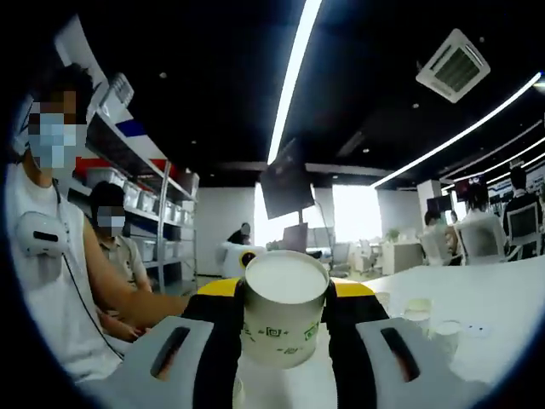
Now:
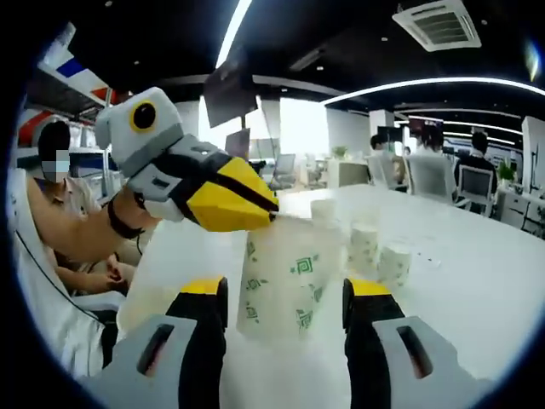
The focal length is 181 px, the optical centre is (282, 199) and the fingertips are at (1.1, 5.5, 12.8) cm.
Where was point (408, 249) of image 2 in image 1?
[457, 328]
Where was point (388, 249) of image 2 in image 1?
[437, 333]
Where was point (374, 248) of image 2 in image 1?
[425, 335]
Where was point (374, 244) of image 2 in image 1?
[425, 329]
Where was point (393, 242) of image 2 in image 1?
[444, 323]
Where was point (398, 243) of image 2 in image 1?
[448, 322]
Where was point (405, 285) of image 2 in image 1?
[453, 360]
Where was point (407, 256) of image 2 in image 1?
[455, 335]
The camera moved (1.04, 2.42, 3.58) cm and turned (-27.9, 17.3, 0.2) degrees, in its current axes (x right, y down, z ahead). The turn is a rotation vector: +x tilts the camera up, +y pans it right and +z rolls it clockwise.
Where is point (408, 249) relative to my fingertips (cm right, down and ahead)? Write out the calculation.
In image 1: (457, 328)
Lens distortion: too large to triangulate
Depth by eye ~ 22.5 cm
Right of the camera ~ 19.7 cm
Down from the camera ~ 7.9 cm
From the fingertips = (right, down, depth) - fingertips = (19.7, 7.9, 22.5) - (1.1, 5.5, 12.8) = (18.6, 2.4, 9.7) cm
Would the fingertips close on that exact spot? no
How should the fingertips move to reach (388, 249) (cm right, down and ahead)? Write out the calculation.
In image 1: (437, 333)
Lens distortion: too large to triangulate
Depth by eye ~ 23.4 cm
Right of the camera ~ 16.2 cm
Down from the camera ~ 7.7 cm
From the fingertips = (right, down, depth) - fingertips = (16.2, 7.7, 23.4) - (1.1, 5.5, 12.8) = (15.1, 2.2, 10.6) cm
Would the fingertips close on that exact spot? no
